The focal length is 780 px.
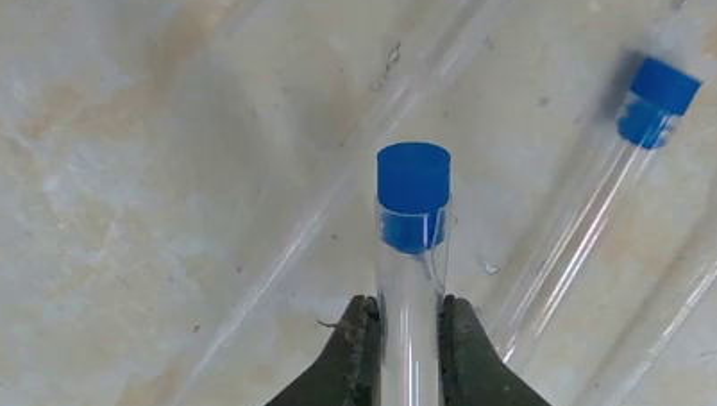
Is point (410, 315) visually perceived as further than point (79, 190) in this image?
No

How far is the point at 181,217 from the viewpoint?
171 millimetres

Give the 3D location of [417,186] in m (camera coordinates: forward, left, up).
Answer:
(0.129, -0.010, 0.003)

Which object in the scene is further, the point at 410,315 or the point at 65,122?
the point at 65,122

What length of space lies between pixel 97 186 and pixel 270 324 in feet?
0.161

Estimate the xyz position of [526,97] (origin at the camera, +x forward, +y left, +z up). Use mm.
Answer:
(162, -36, 22)

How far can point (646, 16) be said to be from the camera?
157mm

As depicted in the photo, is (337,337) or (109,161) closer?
(337,337)

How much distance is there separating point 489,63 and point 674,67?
0.040 meters

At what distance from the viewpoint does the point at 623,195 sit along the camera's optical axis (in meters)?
0.171

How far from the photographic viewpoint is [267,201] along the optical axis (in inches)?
6.70

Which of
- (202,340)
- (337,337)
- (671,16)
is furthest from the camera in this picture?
(202,340)

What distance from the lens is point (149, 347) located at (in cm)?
18.3

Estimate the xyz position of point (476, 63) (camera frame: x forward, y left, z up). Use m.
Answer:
(0.160, -0.025, 0.029)

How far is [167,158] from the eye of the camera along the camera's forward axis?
6.55 inches

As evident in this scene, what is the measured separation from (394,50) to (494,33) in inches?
0.82

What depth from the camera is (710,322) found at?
18.4 cm

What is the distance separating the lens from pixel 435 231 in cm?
13.0

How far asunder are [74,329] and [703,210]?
148mm

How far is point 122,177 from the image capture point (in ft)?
0.551

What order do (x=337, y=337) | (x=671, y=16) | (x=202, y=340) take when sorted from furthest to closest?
(x=202, y=340), (x=671, y=16), (x=337, y=337)

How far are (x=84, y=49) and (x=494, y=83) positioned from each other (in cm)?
8.3

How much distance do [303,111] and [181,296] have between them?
0.052 metres
